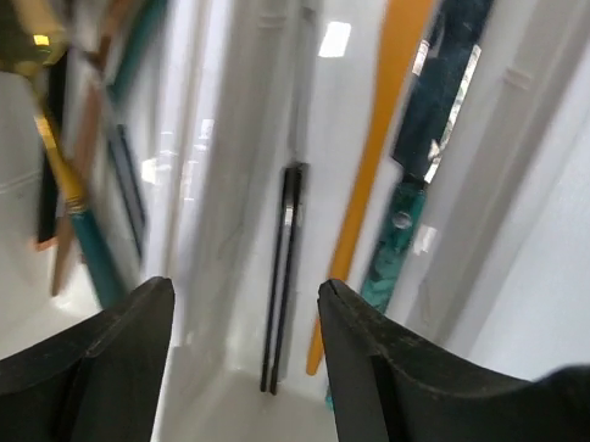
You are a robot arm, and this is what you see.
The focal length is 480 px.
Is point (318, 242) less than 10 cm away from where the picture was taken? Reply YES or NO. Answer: NO
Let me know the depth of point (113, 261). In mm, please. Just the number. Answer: 212
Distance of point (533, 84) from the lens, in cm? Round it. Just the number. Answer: 14
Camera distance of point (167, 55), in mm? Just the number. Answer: 126
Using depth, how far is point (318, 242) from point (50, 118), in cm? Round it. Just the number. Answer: 12
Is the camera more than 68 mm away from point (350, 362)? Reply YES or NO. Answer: YES
